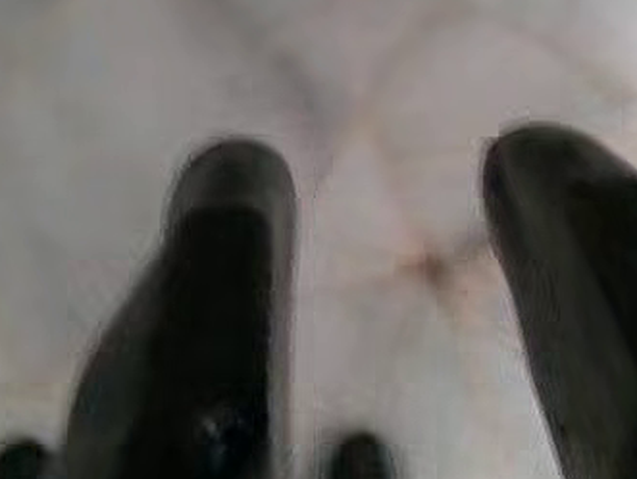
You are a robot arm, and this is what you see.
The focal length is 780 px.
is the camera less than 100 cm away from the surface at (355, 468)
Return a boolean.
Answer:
True
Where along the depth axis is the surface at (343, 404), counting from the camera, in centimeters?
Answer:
Approximately 63.0 cm.
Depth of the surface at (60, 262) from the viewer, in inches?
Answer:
Approximately 26.9 in.
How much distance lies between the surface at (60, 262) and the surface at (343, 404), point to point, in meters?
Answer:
Approximately 0.276 m.
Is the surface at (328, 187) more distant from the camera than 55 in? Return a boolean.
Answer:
False
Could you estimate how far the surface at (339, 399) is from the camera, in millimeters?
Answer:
Approximately 631 mm.
